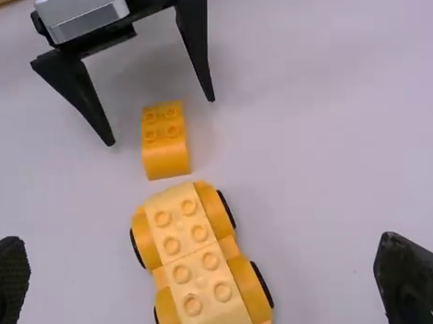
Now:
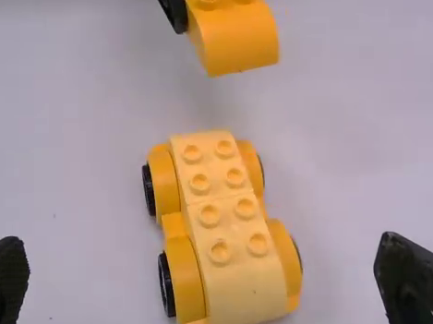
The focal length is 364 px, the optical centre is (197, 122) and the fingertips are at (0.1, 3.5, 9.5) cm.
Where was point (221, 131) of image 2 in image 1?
[185, 188]
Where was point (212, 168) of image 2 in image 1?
[180, 227]
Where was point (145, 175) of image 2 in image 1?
[132, 238]
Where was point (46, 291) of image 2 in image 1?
out of view
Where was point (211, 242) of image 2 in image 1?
[184, 297]
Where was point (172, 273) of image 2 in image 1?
out of view
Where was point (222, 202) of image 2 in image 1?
[190, 257]
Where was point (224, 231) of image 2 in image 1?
[194, 284]
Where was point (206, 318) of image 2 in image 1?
out of view
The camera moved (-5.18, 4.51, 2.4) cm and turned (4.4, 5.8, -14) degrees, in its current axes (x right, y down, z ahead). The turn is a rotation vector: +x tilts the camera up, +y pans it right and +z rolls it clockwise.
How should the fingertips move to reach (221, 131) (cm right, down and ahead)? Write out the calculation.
Match in image 1: (185, 188)
Lens distortion: small
Corrected for the turn = (185, 188) rotated by (-4.4, -5.8, 14) degrees = (128, 208)
Shift in x = 128 - 221 = -93 px
Pixels from centre = 128 - 197 = -69 px
Depth = (focal length * move right - pixels from centre * move ahead) / shift = (364 * (-5.18) - (-69) * 2.4) / (-93) = (-1885.52 - (-165.6)) / (-93) = -1719.92 / (-93) = 18.5 cm
Right of the camera = (x - centre x) * depth / focal length = (221 - 197) * 18.5 / 364 = 1.2 cm
Down from the camera = (y - centre y) * depth / focal length = (131 - 122) * 18.5 / 364 = 0.5 cm
Offset = (right, down, depth) - fingertips = (1.2, 0.5, 18.5) - (0.1, 3.5, 9.5) = (1.1, -3.0, 9.0) cm
Between the fingers? no
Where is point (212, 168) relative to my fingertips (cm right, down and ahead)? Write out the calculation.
Match in image 1: (180, 227)
Lens distortion: small
Corrected for the turn = (180, 227) rotated by (-4.4, -5.8, 14) degrees = (113, 247)
Shift in x = 113 - 212 = -99 px
Pixels from centre = 113 - 197 = -84 px
Depth = (focal length * move right - pixels from centre * move ahead) / shift = (364 * (-5.18) - (-84) * 2.4) / (-99) = (-1885.52 - (-201.6)) / (-99) = -1683.92 / (-99) = 17.0 cm
Right of the camera = (x - centre x) * depth / focal length = (212 - 197) * 17.0 / 364 = 0.7 cm
Down from the camera = (y - centre y) * depth / focal length = (168 - 122) * 17.0 / 364 = 2.1 cm
Offset = (right, down, depth) - fingertips = (0.7, 2.1, 17.0) - (0.1, 3.5, 9.5) = (0.6, -1.4, 7.5) cm
Between the fingers? no
